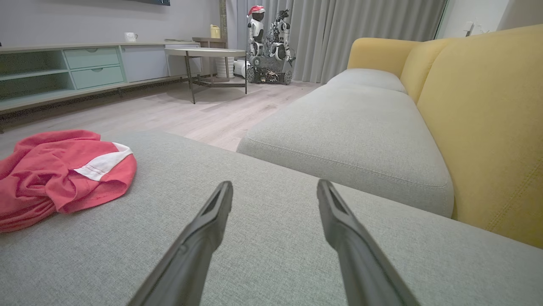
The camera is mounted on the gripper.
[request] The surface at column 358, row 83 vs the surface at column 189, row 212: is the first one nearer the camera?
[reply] No
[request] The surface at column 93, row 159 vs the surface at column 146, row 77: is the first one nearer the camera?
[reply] Yes
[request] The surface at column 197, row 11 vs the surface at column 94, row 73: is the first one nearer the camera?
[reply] No
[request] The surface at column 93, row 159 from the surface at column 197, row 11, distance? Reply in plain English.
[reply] Straight-line distance, the surface at column 93, row 159 to the surface at column 197, row 11: 333 cm.
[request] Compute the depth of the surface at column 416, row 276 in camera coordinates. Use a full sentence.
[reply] In camera coordinates, the surface at column 416, row 276 has a depth of 20 cm.
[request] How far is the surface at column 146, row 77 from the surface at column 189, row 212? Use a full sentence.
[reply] Taking depth into account, the surface at column 146, row 77 and the surface at column 189, row 212 are 239 cm apart.
